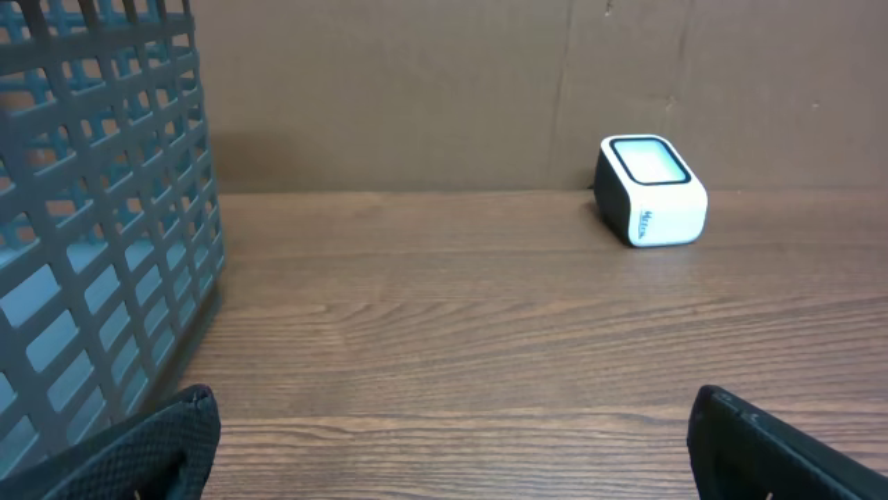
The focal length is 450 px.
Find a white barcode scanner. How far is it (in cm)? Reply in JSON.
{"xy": [652, 200], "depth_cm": 46.0}
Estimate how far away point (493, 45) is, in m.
0.53
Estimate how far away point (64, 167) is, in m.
0.18
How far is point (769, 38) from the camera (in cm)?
53.5
